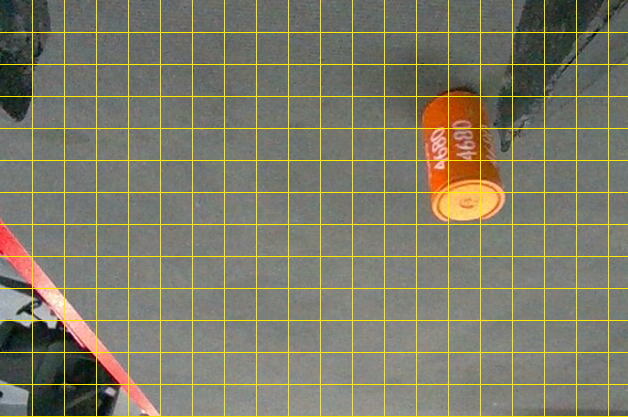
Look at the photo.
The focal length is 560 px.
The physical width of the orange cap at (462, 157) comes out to 42 mm.
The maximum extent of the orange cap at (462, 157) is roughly 90 mm.
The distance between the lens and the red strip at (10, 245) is 580 mm.
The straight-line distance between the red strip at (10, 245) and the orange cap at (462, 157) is 479 mm.
